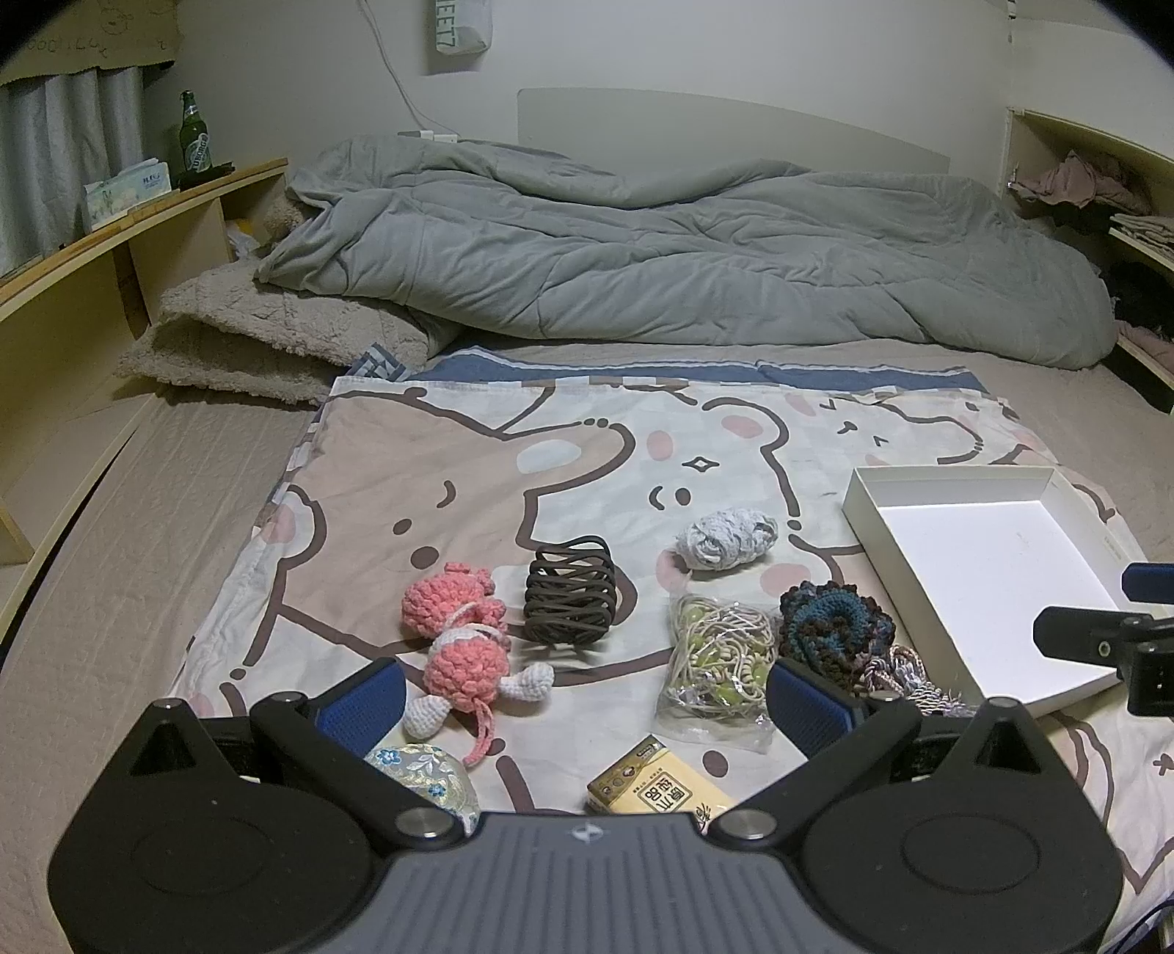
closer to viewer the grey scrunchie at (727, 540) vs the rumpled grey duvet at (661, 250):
the grey scrunchie
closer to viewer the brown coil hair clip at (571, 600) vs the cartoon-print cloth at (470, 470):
the brown coil hair clip
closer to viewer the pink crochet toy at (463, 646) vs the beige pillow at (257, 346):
the pink crochet toy
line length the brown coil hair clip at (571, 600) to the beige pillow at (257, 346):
59.3 centimeters
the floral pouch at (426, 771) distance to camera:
28.8 centimeters
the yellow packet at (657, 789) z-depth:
27.9 centimeters
